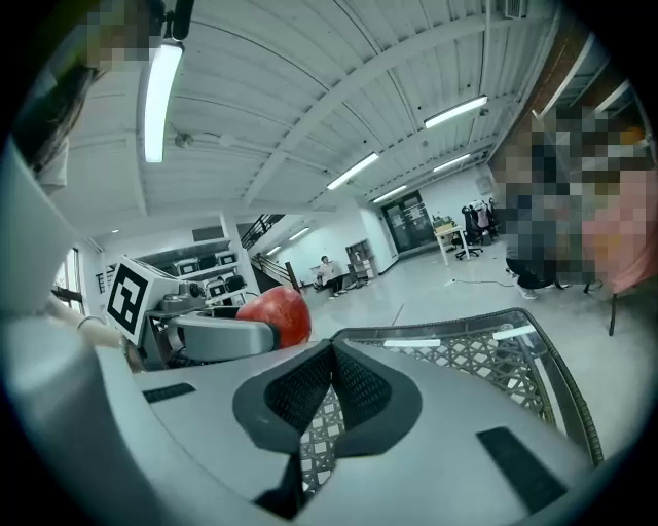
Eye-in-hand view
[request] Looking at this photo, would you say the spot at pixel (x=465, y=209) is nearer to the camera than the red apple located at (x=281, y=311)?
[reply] no
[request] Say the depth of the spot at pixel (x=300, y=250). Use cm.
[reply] That's 558.2 centimeters.
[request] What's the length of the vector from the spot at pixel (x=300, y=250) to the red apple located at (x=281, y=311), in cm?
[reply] My estimate is 558.0 centimeters.
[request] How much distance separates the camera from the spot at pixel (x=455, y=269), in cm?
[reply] The camera is 257.7 centimeters from the spot at pixel (x=455, y=269).
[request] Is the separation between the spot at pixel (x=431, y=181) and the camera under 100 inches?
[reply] no
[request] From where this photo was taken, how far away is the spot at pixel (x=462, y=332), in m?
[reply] About 0.314 meters from the camera.
